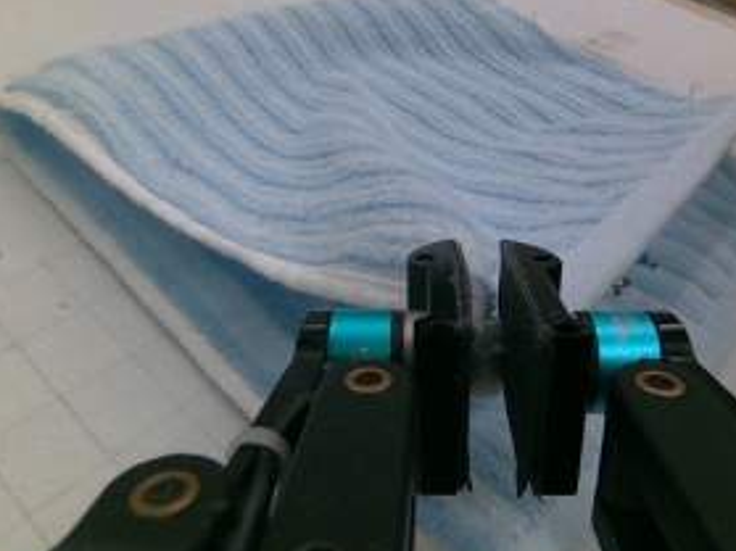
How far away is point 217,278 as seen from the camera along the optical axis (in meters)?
0.19

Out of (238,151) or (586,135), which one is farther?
(586,135)

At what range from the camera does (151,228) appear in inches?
7.89

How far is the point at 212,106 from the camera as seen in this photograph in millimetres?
239

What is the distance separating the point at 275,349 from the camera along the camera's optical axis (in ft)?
0.57

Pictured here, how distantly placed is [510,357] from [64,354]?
0.13 m

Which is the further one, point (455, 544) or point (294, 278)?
point (294, 278)

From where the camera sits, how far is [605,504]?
0.07 m

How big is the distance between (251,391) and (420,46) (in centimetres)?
22.3

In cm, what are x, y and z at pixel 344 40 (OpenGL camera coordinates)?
(-1.2, 12.1, -29.4)

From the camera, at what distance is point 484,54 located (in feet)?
1.03

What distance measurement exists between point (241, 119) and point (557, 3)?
30.1 centimetres

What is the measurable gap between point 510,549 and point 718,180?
223mm

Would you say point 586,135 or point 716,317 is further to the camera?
point 586,135

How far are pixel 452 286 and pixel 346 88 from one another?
0.21 meters

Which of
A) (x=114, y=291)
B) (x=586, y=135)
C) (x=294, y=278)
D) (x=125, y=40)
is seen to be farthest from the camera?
(x=125, y=40)

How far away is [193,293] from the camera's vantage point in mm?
184

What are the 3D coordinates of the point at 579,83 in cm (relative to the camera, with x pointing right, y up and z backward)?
(11.7, 10.6, -30.4)

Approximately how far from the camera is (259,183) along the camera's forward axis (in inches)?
8.47

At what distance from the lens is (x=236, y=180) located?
215 mm

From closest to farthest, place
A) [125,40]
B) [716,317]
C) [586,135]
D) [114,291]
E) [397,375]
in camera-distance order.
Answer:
[397,375], [114,291], [716,317], [586,135], [125,40]

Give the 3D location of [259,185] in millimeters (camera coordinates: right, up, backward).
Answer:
(-39, 33, -213)

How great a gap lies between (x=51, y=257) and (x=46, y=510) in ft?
0.28
